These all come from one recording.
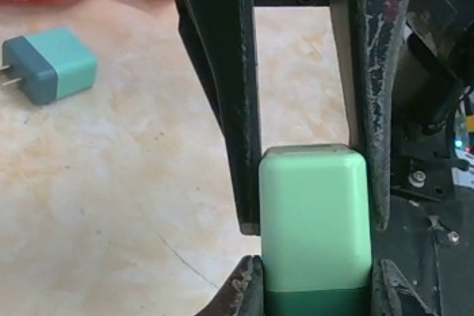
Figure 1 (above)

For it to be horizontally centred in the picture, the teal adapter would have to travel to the right.
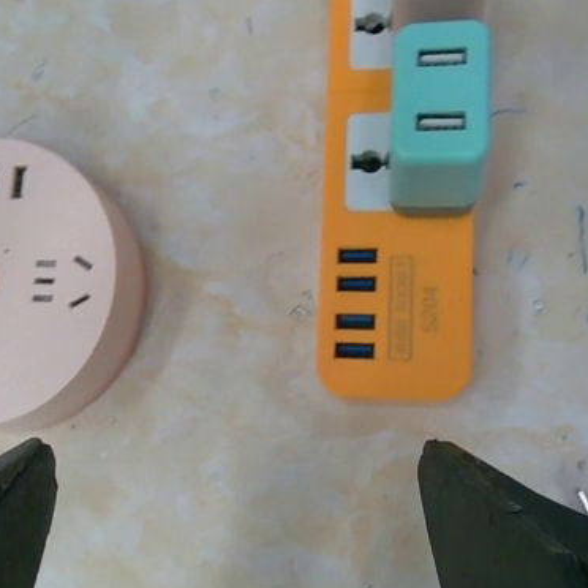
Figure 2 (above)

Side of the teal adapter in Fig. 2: right.
